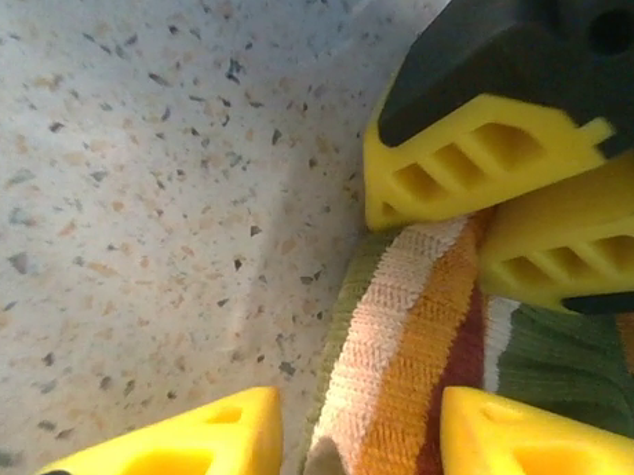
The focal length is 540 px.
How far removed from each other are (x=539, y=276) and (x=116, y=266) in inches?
3.40

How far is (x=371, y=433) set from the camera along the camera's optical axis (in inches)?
3.80

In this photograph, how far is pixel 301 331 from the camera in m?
0.124

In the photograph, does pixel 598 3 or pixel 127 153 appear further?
pixel 127 153

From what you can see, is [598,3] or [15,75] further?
[15,75]

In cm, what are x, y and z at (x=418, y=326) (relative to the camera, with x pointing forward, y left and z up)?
(10.5, -2.0, -1.7)

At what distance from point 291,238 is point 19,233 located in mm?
54

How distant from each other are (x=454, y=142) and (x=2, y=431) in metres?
0.088

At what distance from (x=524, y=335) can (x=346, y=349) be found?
6.7 cm

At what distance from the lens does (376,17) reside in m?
0.148

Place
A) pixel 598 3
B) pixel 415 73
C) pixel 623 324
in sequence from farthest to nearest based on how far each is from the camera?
pixel 623 324 > pixel 415 73 > pixel 598 3

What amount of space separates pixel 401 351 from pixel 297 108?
63 millimetres

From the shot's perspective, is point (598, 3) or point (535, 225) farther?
point (535, 225)

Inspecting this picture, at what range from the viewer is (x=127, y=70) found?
110 mm

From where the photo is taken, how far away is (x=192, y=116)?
0.116m

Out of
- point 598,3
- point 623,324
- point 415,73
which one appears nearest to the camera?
point 598,3

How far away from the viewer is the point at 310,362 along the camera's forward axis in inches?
4.89

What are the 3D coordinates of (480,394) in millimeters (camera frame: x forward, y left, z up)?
(85, -26, -25)

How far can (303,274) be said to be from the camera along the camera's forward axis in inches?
4.95

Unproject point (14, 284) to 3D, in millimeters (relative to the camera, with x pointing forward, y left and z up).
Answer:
(96, 52, -8)

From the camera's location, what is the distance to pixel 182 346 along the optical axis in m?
0.110

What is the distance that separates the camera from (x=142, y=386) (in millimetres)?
105
